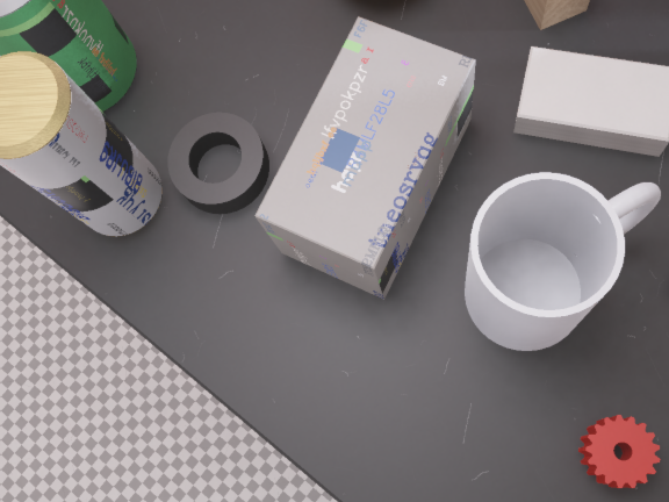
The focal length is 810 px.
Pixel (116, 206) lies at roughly 45 centimetres from the camera.
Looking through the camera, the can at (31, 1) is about 40 centimetres away.
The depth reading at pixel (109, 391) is 133 centimetres.
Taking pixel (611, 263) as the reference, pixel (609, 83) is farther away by 9 centimetres.
